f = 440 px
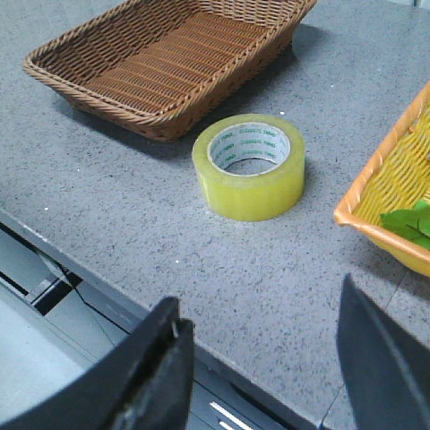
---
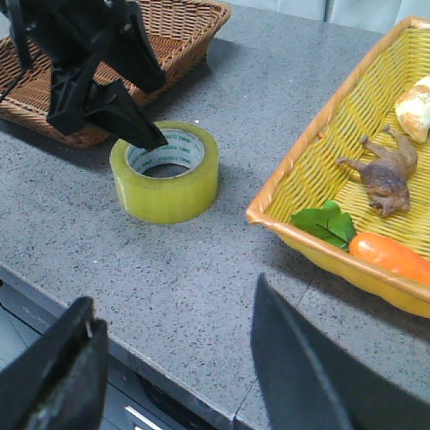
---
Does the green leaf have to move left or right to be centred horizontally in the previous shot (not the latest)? left
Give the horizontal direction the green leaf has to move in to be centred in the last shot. left
